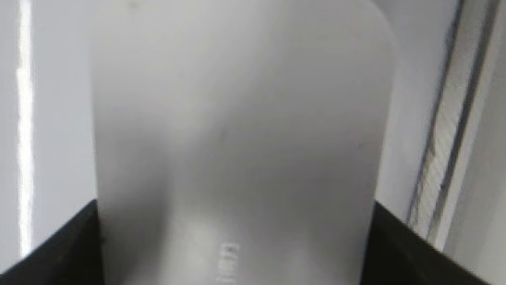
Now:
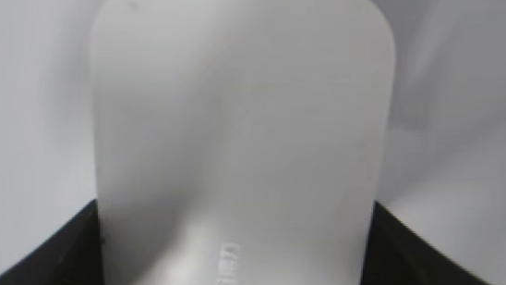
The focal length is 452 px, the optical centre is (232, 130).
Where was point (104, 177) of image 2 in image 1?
moved
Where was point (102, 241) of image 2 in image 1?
on the gripper
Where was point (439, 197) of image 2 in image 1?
out of view
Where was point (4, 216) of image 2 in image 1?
out of view
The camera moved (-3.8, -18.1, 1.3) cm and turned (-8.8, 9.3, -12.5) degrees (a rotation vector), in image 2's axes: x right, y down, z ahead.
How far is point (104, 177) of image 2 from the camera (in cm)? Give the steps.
In image 1: it moved, so can't triangulate
Depth by eye ≈ 10.2 cm
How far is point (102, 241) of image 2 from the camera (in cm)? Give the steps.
In image 1: it moves with the camera, so can't triangulate
Depth by eye ≈ 10.3 cm
